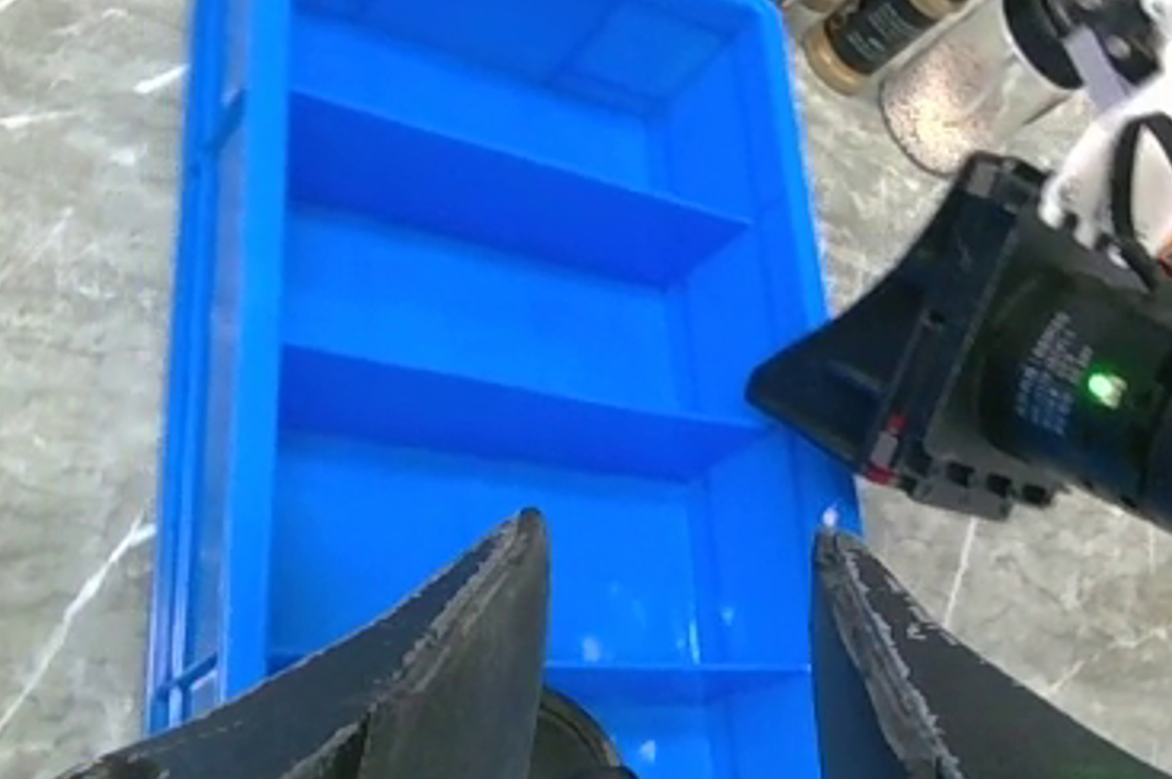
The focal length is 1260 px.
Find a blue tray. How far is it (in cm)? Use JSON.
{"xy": [499, 237], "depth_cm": 44.9}
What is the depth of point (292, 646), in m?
0.360
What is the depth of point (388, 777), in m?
0.082
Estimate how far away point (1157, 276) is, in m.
0.357
